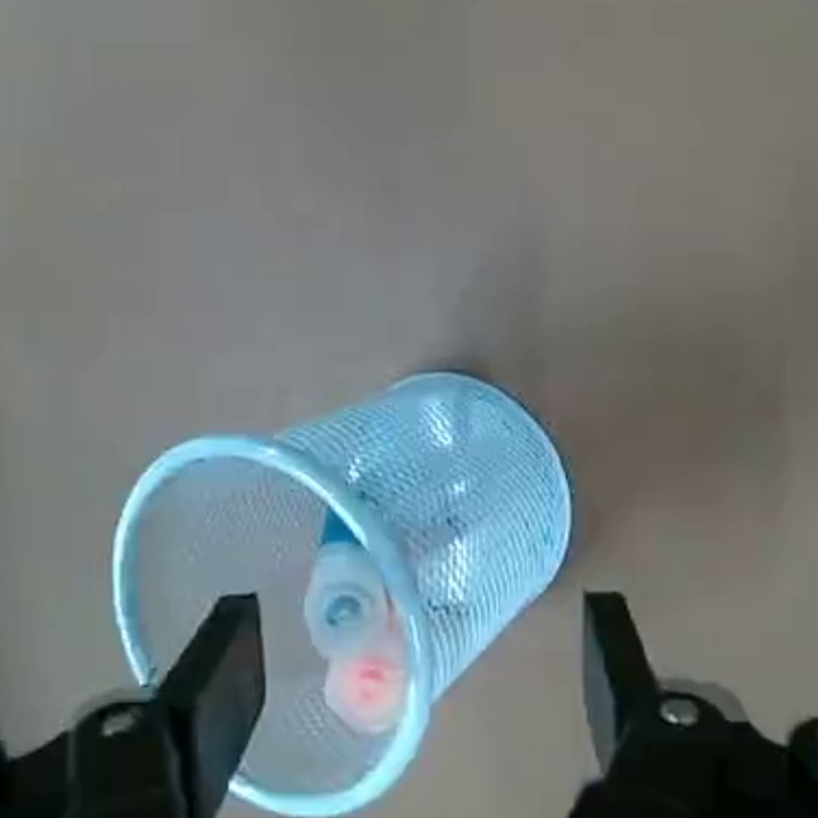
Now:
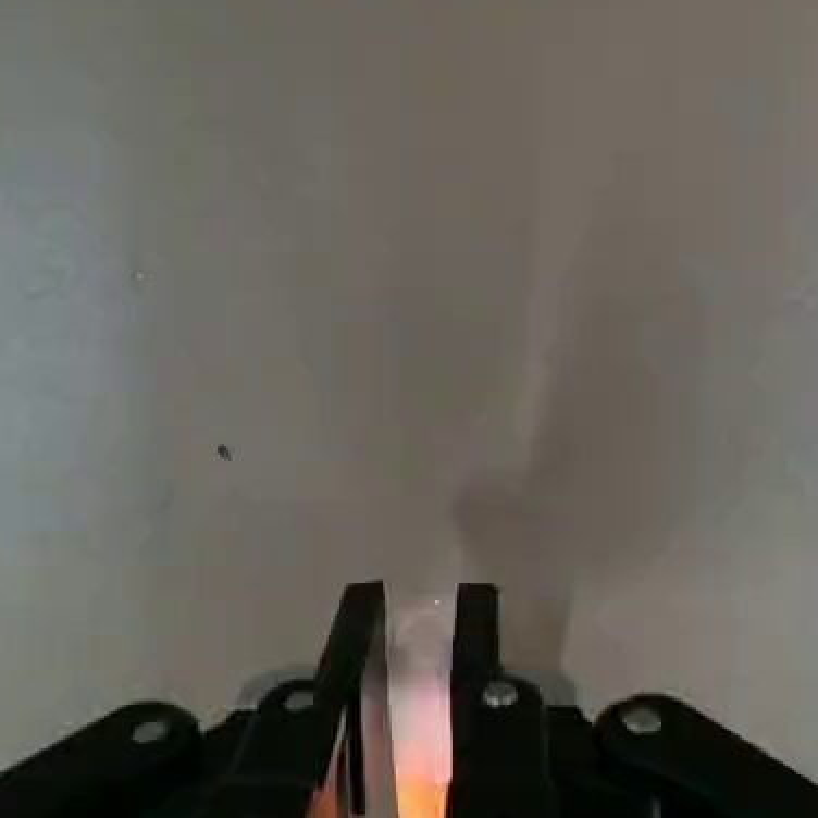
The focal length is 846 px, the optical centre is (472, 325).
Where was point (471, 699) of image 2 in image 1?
on the gripper
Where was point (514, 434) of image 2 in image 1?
out of view
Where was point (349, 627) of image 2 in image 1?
on the gripper
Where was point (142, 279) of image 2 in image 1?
out of view
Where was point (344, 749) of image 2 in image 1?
on the gripper
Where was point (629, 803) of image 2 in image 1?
on the gripper
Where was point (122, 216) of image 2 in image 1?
out of view
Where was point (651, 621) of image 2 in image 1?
out of view
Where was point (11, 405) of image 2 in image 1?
out of view
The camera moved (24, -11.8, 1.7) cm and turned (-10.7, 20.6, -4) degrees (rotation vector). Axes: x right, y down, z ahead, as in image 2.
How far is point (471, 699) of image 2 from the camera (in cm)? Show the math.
In image 1: it moves with the camera, so can't triangulate
Depth by eye ~ 10.9 cm
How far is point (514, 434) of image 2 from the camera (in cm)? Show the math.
In image 1: out of view, so can't triangulate
Depth by eye ~ 16.4 cm
